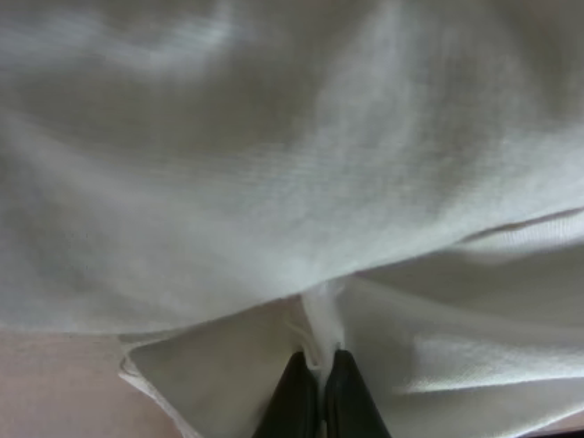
What's the length of the vector from the spot at pixel [116, 403] to the spot at pixel [86, 376]? (in cm) Roughly is fine. Just the number. Answer: 3
What's the length of the vector from the spot at pixel [2, 437] to the spot at pixel [88, 406]? (in cm) Roughly is fine. Just the number. Answer: 6
What's the length of the vector from the spot at pixel [362, 399] to the spot at pixel [78, 402]? (in cm) Roughly is fine. Just the number. Answer: 17
Distance from camera to the spot at pixel [2, 437] minus distance to the spot at pixel [362, 399]: what is it? (in cm) Roughly is fine. Just the number. Answer: 15
